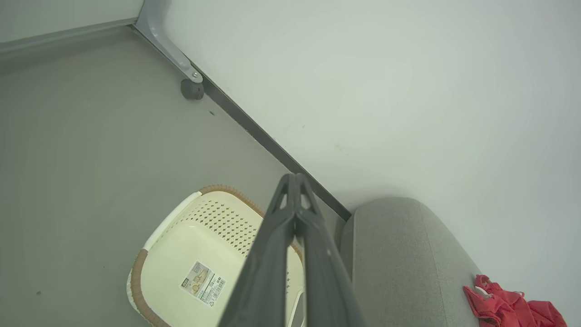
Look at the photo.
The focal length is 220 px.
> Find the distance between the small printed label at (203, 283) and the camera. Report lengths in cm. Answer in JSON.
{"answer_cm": 46}
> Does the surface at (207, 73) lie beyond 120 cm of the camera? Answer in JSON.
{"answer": false}
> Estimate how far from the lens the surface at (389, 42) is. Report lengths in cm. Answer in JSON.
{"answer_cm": 51}
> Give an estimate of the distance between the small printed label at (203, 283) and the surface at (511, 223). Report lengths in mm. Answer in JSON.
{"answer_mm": 1004}
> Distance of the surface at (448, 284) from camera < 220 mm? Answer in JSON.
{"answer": false}
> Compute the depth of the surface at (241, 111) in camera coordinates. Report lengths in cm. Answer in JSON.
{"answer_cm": 74}
